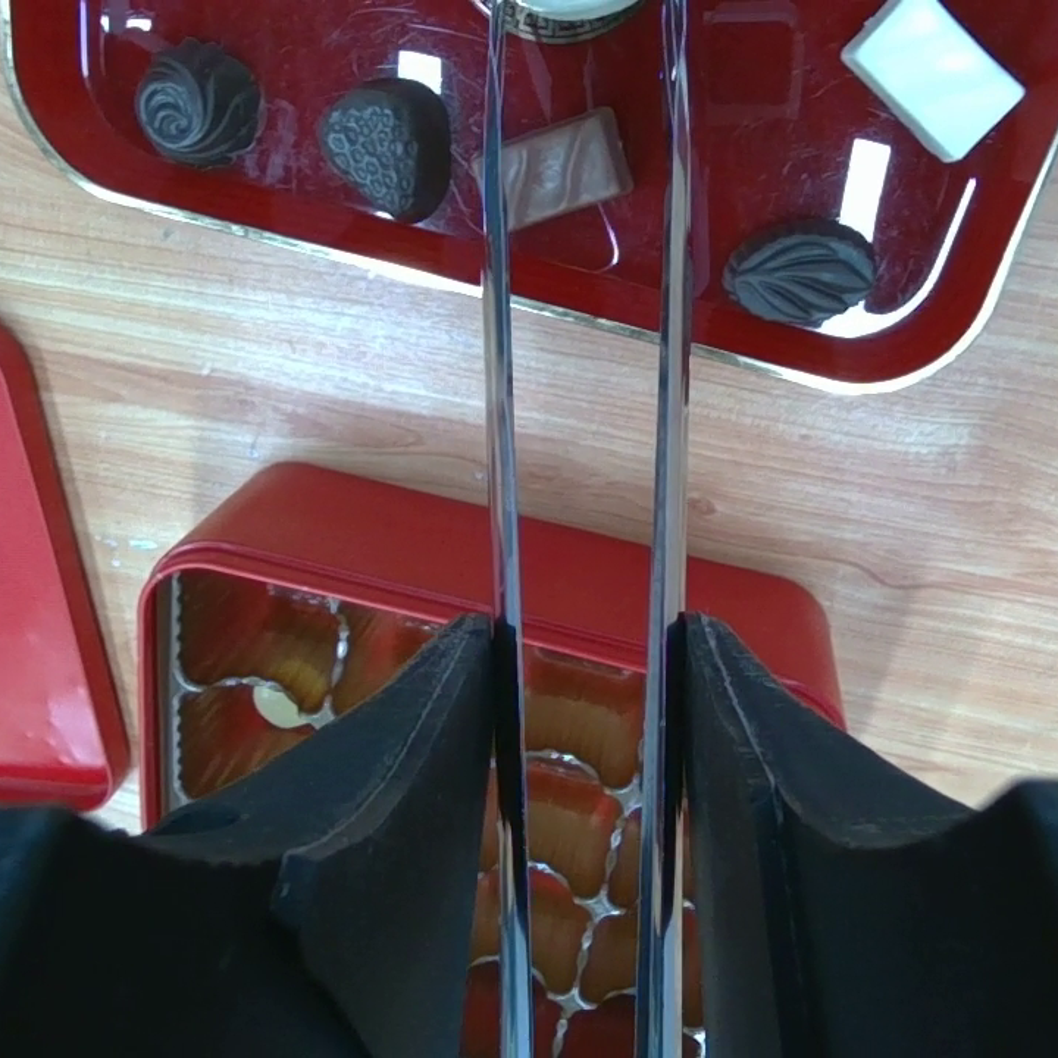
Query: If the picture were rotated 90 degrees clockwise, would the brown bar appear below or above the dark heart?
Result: below
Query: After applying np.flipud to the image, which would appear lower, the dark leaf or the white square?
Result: the white square
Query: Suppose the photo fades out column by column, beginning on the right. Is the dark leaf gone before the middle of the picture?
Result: yes
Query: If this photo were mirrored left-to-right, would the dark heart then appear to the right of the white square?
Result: yes
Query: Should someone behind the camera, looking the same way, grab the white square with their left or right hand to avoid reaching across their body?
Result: right
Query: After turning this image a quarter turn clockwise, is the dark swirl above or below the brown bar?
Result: above
